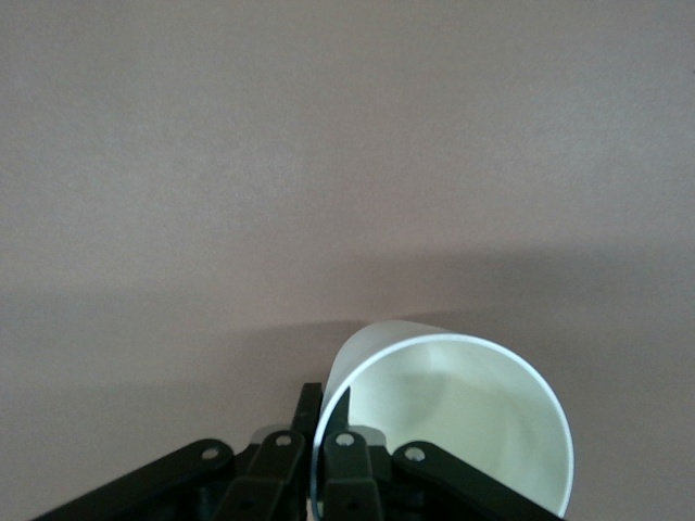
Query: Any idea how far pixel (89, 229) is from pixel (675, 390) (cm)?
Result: 32.5 cm
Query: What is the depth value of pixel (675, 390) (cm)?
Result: 22.8 cm
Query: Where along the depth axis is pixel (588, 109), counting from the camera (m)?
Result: 0.214 m
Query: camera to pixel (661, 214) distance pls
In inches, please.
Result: 8.6 in
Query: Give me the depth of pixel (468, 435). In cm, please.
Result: 18.3 cm
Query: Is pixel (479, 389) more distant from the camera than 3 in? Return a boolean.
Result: true
